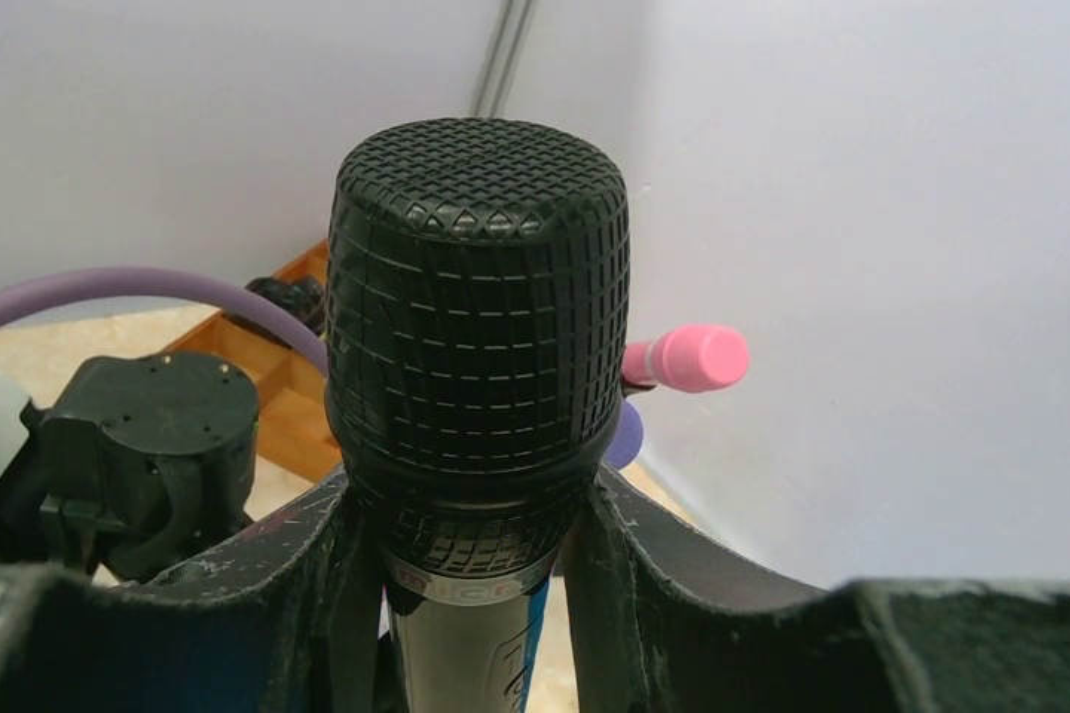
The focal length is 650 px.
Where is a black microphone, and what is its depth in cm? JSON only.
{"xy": [476, 297], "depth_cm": 7.5}
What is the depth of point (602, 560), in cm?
8.6
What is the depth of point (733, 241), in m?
0.65
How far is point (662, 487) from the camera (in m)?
0.73
